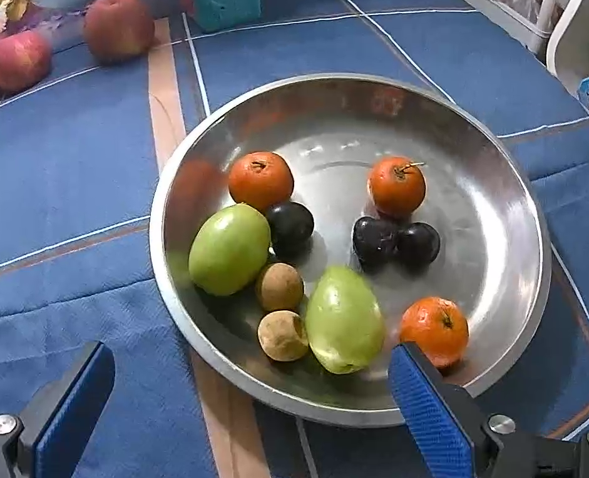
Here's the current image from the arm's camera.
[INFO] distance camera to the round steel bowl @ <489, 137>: 0.232 m
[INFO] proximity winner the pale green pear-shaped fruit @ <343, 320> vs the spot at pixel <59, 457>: the spot at pixel <59, 457>
